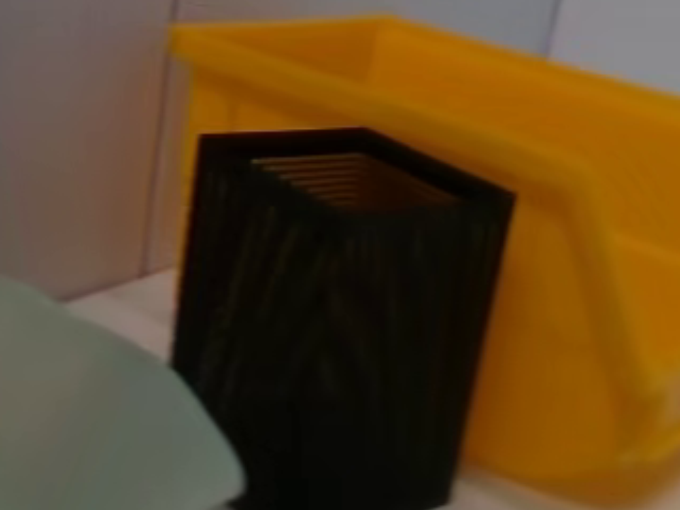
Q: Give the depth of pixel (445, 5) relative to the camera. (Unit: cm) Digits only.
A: 72.9
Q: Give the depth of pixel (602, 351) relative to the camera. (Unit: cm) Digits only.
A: 41.0
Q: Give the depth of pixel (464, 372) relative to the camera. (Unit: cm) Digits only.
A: 41.0
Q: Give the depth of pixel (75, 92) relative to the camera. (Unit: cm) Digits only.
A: 49.5
